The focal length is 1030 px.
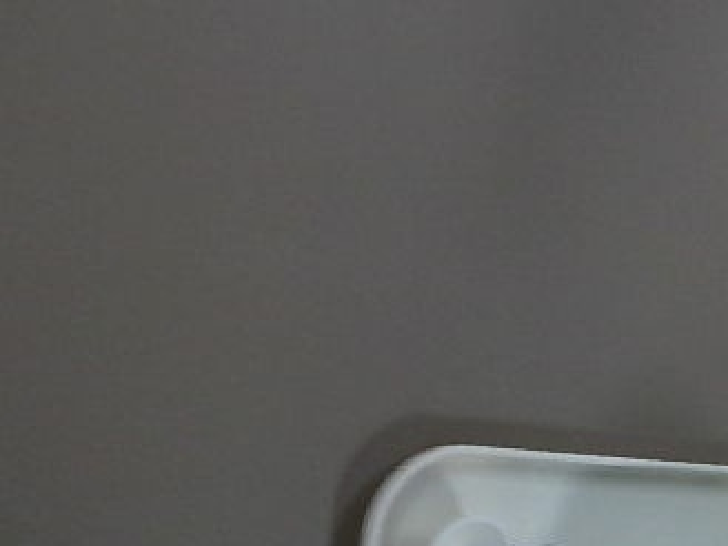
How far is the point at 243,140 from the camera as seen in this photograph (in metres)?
0.326

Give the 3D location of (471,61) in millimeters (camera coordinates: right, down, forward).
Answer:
(38, -74, 361)

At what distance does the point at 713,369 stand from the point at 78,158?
259 mm

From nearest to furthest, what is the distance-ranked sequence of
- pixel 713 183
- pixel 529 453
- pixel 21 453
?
pixel 21 453, pixel 529 453, pixel 713 183

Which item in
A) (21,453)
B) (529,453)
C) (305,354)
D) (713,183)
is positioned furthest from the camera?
(713,183)

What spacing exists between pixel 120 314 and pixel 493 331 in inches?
5.19

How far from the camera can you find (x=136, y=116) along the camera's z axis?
0.311m

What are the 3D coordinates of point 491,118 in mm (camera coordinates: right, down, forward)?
(45, -55, 365)

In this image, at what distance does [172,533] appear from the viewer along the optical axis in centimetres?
31.7

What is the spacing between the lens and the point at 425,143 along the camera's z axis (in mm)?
354

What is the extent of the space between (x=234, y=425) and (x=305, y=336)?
0.119 feet

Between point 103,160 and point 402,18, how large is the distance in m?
0.113

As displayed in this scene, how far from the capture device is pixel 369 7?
34.4cm

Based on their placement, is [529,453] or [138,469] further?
[529,453]

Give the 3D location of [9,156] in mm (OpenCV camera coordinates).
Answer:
(-100, -33, 296)

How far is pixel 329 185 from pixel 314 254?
2.3 cm

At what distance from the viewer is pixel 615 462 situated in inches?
14.90

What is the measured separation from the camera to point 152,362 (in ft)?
1.030

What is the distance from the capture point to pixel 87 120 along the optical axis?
1.001 ft

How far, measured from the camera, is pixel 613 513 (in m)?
0.389

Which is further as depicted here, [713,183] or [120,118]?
[713,183]

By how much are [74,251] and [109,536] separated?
0.280 feet
